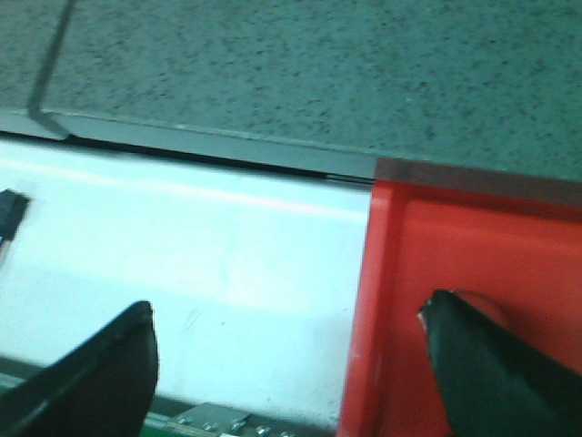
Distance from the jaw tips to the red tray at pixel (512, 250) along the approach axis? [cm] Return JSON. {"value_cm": 18.2}
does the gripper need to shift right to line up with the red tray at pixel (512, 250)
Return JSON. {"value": true}
